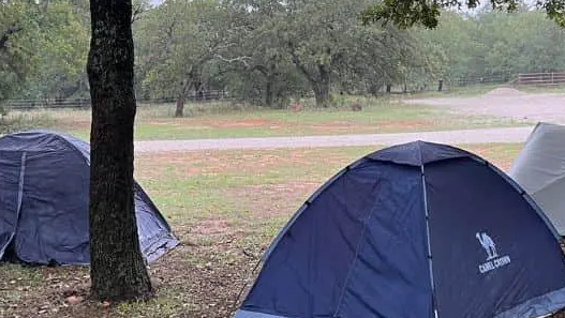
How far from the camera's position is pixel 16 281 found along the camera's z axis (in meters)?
7.25

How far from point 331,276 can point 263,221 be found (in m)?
5.39

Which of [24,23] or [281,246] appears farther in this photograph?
[24,23]

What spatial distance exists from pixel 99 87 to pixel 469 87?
61.0m

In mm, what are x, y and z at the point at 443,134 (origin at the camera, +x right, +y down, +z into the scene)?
(5686, -871, 25018)

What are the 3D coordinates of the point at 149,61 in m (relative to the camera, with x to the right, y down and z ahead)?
(-7.70, -5.70, 42.66)

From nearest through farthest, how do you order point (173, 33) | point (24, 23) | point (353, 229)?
point (353, 229), point (24, 23), point (173, 33)

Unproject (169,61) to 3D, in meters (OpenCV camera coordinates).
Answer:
(-6.29, -5.51, 41.15)

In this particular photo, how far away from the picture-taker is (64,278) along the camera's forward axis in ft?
23.9

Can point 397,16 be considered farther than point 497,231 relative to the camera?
Yes

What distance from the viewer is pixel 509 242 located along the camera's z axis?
5359mm

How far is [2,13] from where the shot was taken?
106ft

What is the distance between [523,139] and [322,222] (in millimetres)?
18090

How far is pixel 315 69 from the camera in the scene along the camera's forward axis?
142ft

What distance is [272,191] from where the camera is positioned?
1344 centimetres

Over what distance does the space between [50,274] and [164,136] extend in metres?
21.1

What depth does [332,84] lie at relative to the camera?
44.1 m

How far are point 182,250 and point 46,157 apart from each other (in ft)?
6.05

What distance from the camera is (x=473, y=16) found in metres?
72.2

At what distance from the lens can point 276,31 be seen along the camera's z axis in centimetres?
4028

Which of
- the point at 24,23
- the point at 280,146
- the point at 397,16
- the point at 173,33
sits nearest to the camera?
the point at 397,16

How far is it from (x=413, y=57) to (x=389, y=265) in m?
37.7

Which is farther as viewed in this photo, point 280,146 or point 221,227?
point 280,146
